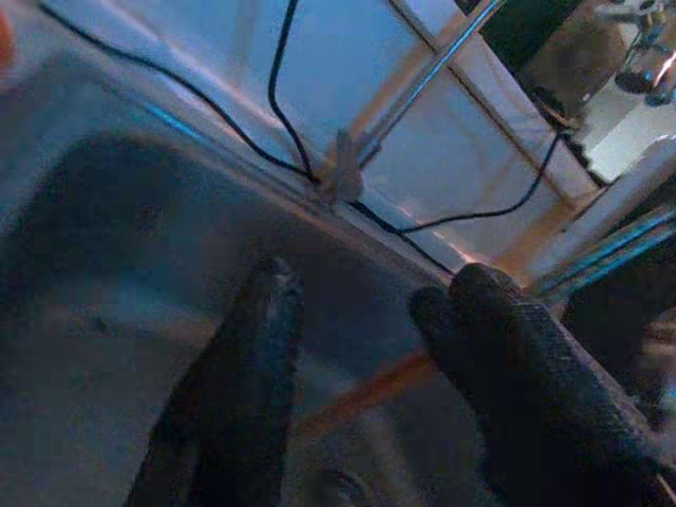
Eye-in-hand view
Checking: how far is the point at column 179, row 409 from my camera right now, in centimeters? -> 6.1 centimeters
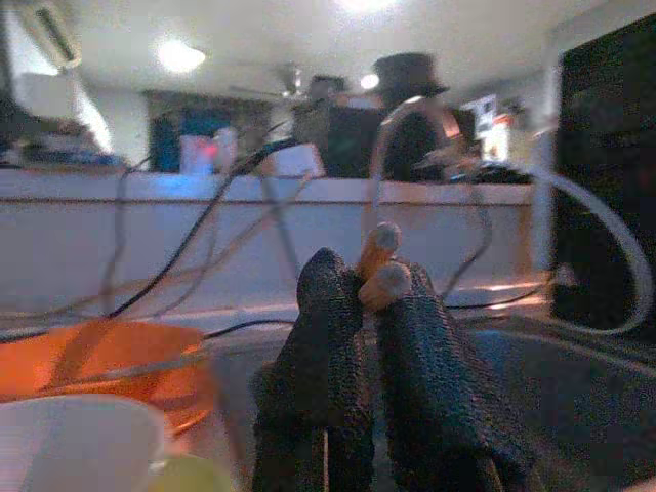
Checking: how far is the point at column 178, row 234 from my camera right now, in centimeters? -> 55.1 centimeters
